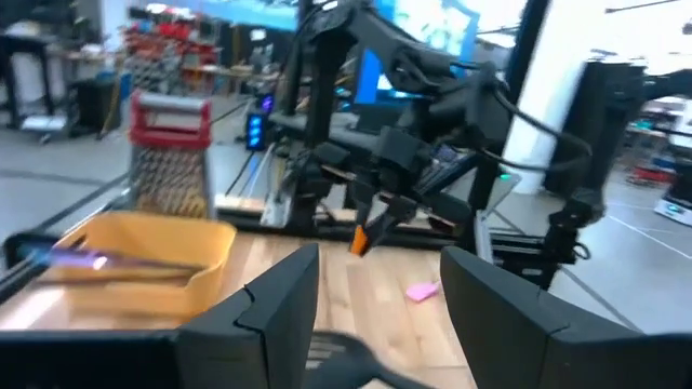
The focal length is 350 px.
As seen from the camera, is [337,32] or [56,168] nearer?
[337,32]

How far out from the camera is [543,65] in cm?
362.6

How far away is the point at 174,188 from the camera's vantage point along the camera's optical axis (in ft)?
1.817

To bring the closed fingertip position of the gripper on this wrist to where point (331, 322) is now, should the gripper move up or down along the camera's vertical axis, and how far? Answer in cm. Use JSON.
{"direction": "down", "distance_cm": 15.9}

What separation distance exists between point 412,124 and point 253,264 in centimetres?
36.5

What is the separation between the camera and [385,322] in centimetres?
51.9

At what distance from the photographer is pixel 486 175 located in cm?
71.8

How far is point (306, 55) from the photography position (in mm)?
612

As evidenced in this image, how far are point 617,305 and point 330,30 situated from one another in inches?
108.75

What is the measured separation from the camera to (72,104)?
343.7cm

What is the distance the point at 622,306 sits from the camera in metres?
2.345

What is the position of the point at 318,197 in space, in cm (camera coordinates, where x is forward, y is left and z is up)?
(70.4, 6.1, 0.2)

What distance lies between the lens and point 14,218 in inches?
79.42

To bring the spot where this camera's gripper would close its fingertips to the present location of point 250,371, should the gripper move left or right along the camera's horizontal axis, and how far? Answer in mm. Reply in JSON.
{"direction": "left", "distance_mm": 25}

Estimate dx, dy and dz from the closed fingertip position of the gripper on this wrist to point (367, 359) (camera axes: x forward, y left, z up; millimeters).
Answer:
(189, -5, -119)

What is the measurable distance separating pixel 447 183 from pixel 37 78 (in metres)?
4.314

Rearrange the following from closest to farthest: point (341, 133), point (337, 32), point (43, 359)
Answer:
point (43, 359) → point (337, 32) → point (341, 133)

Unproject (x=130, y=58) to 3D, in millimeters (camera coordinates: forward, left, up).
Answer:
(4259, 2686, 1711)

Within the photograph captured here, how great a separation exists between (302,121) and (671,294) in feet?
10.271

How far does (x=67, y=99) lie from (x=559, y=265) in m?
4.455

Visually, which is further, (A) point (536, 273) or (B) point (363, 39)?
(A) point (536, 273)

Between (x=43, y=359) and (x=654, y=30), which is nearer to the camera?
(x=43, y=359)

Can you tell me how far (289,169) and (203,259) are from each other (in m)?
0.232

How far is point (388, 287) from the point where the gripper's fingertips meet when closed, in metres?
0.517

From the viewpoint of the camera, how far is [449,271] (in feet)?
0.327

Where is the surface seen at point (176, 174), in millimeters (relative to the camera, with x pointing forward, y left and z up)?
(548, 270, 37)

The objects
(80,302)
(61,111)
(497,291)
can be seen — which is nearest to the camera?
(497,291)
